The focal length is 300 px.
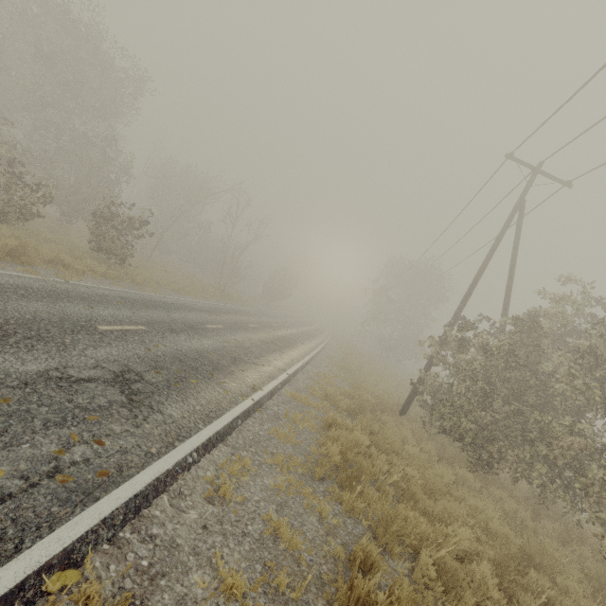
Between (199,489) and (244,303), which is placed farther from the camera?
(244,303)

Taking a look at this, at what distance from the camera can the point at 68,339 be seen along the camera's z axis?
5594 millimetres

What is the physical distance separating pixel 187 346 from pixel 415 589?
6908 millimetres

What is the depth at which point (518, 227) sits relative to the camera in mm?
12727

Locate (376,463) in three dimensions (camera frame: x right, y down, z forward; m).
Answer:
(1.58, 3.46, 6.52)

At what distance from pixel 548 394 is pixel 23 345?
1268 cm

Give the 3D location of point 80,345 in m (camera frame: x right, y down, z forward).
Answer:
(-4.11, 0.78, 5.59)

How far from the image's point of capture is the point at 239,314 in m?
19.0

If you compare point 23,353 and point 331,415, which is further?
point 331,415

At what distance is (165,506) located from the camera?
3.38m

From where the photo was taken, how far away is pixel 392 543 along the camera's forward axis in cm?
443

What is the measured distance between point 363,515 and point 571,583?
4143 millimetres

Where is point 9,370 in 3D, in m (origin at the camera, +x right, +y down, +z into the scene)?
(-3.89, 0.90, 4.02)

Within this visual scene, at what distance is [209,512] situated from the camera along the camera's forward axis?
362 centimetres

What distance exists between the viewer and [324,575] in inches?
136

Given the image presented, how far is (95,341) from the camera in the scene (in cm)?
602

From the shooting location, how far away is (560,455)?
737 cm

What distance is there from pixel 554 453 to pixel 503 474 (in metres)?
4.12

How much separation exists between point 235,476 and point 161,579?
168cm

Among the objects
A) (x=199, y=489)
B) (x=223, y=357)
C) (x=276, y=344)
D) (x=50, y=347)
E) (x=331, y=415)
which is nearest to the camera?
(x=199, y=489)

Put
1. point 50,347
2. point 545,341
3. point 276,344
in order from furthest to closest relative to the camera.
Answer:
point 276,344 > point 545,341 > point 50,347

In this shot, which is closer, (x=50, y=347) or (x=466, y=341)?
(x=50, y=347)
